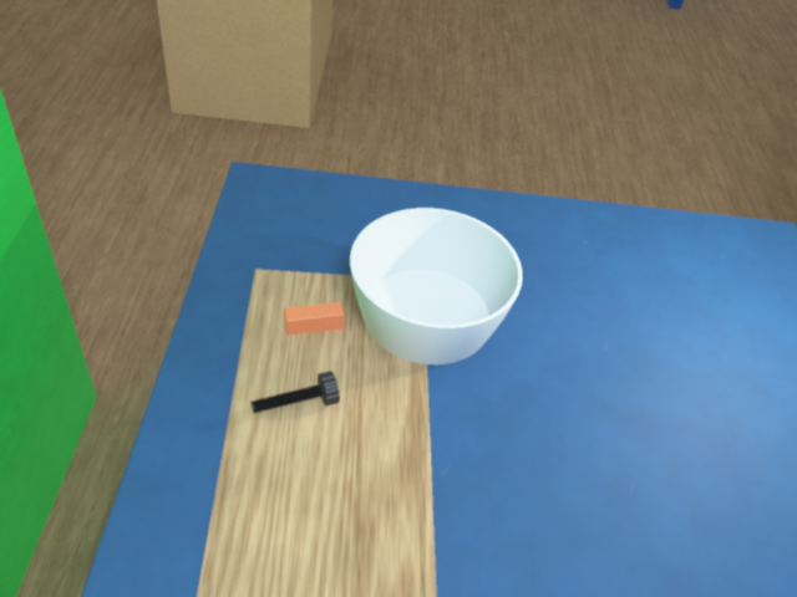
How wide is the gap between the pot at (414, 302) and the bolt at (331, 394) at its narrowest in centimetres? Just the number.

7.9

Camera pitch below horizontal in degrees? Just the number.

46

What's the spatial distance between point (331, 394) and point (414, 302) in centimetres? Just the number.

20.2

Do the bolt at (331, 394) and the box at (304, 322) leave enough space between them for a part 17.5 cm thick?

No

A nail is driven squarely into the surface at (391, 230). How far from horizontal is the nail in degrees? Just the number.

11

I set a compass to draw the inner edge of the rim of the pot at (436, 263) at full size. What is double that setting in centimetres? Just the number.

20.3

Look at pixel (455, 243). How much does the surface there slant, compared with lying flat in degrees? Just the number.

77

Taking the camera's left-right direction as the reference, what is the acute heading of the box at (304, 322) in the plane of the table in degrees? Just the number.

14

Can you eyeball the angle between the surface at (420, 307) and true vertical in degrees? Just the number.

90

